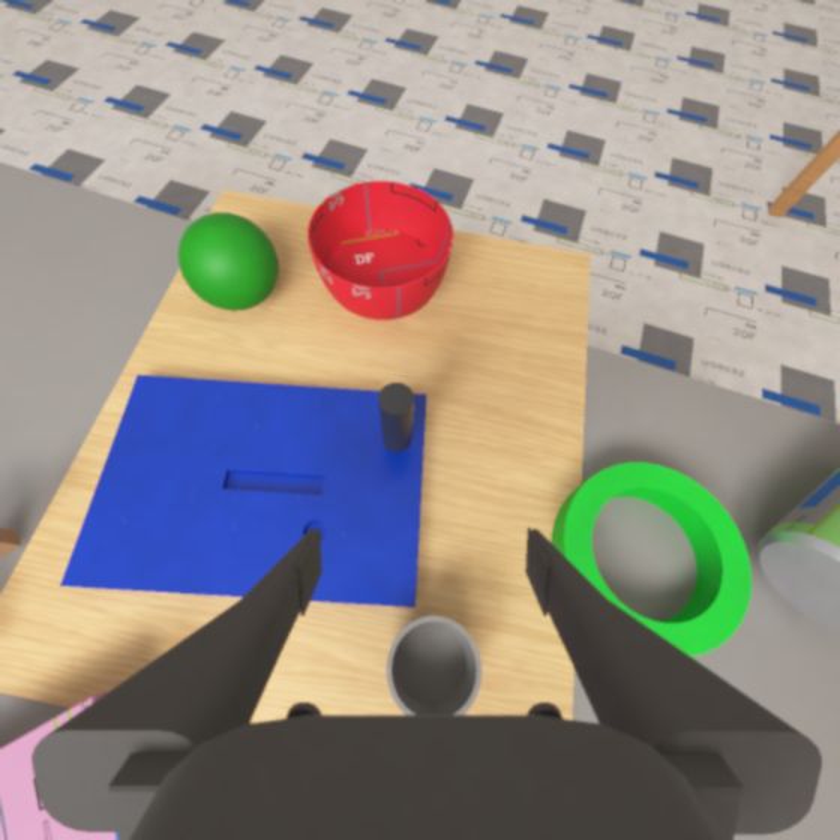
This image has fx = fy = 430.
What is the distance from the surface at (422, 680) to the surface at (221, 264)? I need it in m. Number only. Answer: 0.279
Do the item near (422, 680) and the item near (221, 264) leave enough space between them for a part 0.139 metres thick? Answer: Yes
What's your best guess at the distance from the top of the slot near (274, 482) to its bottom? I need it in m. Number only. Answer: 0.005
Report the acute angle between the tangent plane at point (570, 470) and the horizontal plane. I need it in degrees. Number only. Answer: 0
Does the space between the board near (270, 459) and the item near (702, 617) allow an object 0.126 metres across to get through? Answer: No
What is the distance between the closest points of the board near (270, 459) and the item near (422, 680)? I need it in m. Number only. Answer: 0.006
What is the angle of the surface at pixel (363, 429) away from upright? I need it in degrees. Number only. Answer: 90
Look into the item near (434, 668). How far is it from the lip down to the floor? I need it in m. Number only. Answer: 0.030
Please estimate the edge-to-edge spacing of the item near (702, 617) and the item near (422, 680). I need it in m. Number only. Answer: 0.066
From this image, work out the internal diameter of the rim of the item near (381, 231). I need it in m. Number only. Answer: 0.104
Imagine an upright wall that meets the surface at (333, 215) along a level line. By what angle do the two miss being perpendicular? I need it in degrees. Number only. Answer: 84
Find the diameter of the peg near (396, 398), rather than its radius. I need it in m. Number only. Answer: 0.020
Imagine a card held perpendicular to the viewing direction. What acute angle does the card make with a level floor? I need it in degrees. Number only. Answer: 24
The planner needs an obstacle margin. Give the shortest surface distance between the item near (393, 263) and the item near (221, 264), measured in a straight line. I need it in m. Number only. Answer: 0.024
